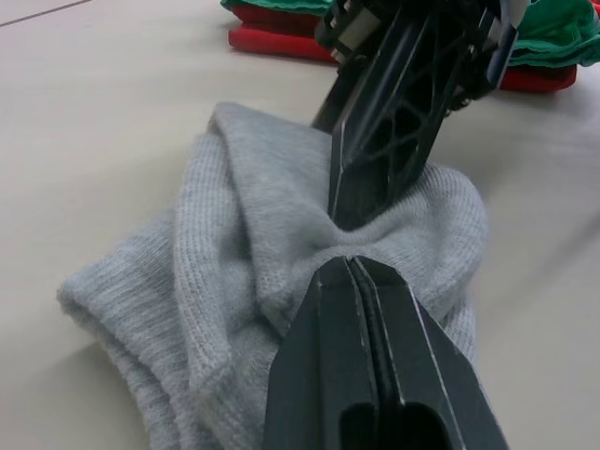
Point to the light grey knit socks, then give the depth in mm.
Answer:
(248, 226), 99 mm

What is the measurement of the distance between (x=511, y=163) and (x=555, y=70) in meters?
0.109

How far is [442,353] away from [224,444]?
0.127 ft

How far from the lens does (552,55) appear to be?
24.4cm

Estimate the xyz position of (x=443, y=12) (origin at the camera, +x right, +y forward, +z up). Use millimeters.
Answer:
(43, 128, 64)

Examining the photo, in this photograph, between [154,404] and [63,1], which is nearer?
[154,404]

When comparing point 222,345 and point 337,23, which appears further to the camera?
point 337,23

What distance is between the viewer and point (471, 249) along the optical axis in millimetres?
106

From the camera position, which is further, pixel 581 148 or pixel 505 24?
pixel 581 148

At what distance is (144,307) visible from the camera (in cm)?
9.0

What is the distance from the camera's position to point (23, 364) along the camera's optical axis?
0.311ft

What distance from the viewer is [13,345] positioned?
0.322 ft

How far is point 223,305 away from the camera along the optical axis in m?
0.085

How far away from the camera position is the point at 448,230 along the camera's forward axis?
4.37 inches

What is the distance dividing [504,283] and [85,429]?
0.120 meters

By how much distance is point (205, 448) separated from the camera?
0.237 feet

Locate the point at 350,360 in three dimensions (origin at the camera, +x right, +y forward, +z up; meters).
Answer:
(0.007, 0.060, -0.019)

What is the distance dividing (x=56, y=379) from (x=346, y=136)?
0.315 ft
